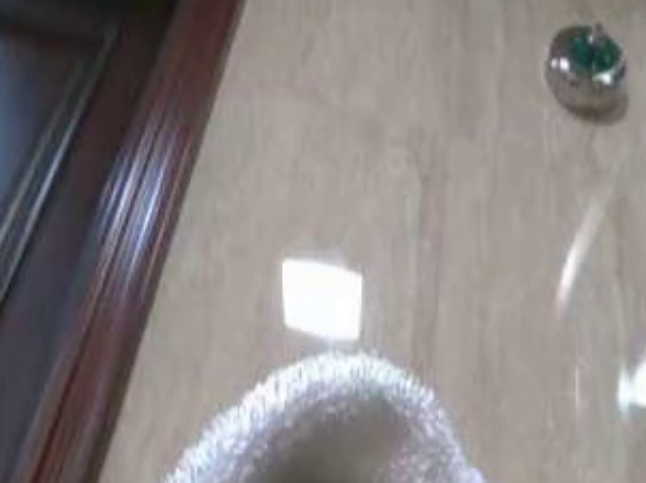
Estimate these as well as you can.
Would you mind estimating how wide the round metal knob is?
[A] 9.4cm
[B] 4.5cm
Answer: [A] 9.4cm
